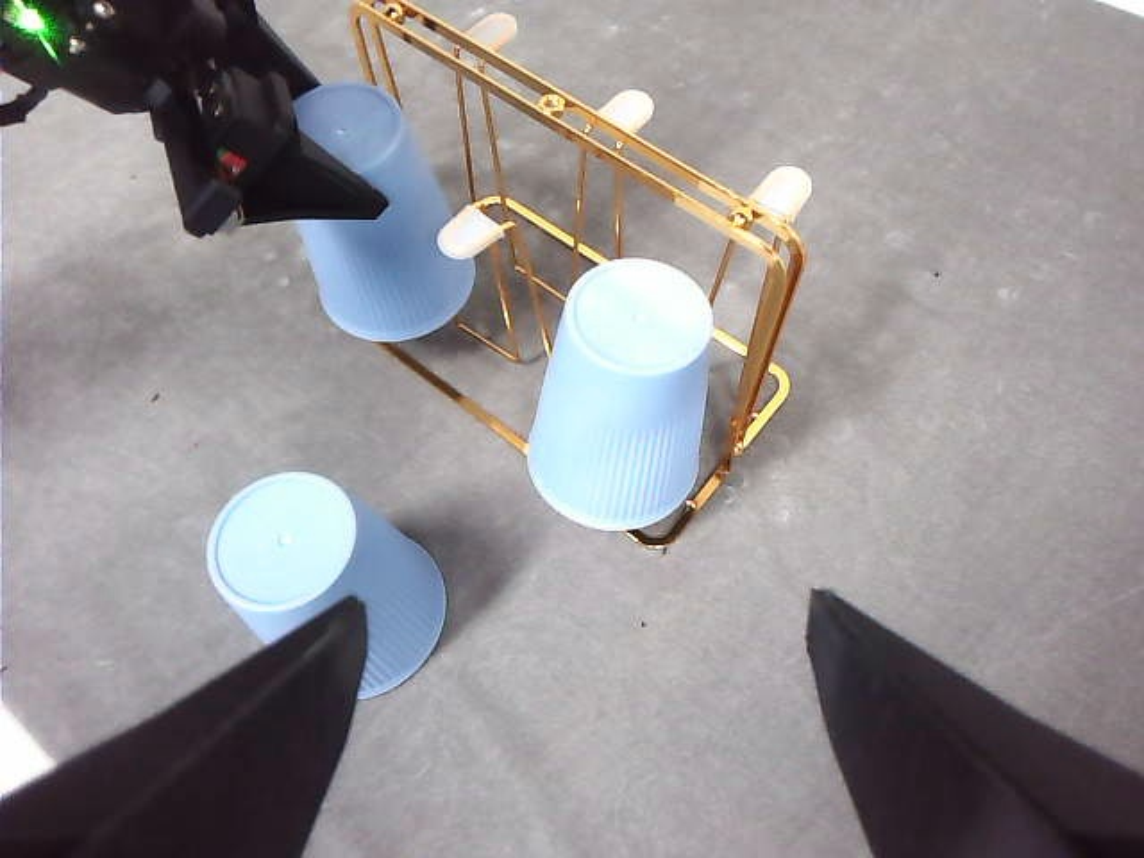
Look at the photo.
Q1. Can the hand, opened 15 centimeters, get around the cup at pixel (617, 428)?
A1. Yes

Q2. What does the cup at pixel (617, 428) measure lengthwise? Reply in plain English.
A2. Lengthwise, the cup at pixel (617, 428) comes in at around 11.4 centimeters.

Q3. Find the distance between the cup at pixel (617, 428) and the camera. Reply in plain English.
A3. The camera depth at the cup at pixel (617, 428) is 30.6 centimeters.

